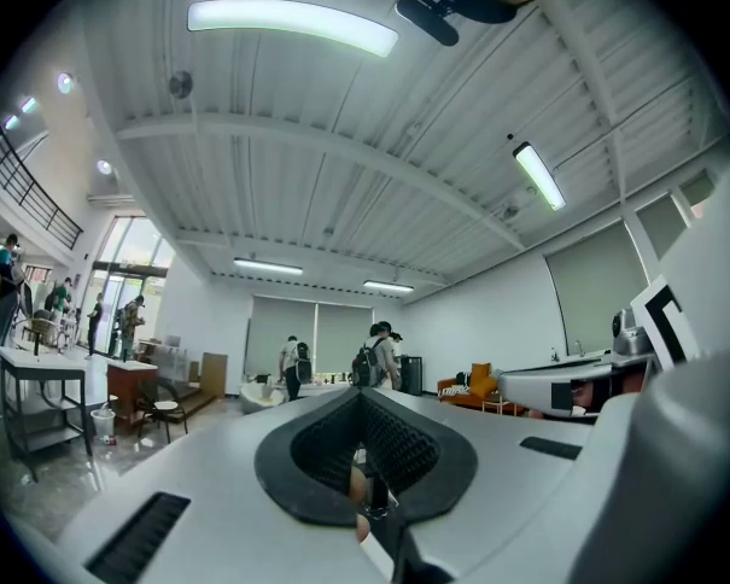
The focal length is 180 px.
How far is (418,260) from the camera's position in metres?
3.565

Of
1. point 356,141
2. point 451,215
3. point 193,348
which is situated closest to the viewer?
point 356,141

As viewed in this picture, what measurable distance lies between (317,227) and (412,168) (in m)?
1.558

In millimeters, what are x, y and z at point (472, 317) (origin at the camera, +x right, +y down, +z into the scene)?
(2401, 569, 3729)

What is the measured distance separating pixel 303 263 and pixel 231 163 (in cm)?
238.4

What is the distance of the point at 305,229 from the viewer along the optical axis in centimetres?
263.5

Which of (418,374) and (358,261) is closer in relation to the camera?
(358,261)

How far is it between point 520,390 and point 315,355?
5.095m

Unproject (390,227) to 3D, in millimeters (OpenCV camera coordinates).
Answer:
(381, -970, 2645)

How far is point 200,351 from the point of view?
331.7cm

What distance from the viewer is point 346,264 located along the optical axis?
3361 millimetres

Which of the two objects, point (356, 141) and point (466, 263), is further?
point (466, 263)

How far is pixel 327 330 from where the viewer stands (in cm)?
502.7

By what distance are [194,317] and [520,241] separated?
701.9 centimetres

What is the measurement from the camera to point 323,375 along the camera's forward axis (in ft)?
15.275

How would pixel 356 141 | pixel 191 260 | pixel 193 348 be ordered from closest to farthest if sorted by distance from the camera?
pixel 356 141 < pixel 191 260 < pixel 193 348

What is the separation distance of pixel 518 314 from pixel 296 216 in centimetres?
414.0

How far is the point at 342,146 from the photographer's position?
4.239 ft

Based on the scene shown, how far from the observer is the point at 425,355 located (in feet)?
15.621

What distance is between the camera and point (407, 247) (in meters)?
3.164

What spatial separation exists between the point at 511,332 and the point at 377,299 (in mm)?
3793

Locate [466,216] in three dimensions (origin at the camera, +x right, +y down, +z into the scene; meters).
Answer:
(1.441, -1.078, 2.317)

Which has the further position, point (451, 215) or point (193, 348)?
point (193, 348)
